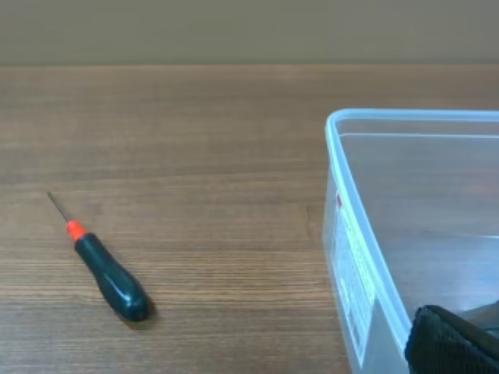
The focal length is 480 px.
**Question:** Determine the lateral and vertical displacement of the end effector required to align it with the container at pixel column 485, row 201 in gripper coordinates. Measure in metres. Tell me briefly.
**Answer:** Move 0.21 metres right and 0.10 metres down.

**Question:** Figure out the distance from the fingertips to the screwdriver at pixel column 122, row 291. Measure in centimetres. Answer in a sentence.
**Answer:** The distance from the fingertips to the screwdriver at pixel column 122, row 291 is 21 centimetres.

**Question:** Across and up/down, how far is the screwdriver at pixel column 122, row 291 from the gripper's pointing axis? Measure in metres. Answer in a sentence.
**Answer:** It's 0.04 metres left and 0.13 metres down in the gripper's frame.

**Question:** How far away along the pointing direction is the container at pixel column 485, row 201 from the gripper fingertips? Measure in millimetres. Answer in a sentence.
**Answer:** Along the tool axis, the container at pixel column 485, row 201 sits beyond the tool tip by 211 millimetres.

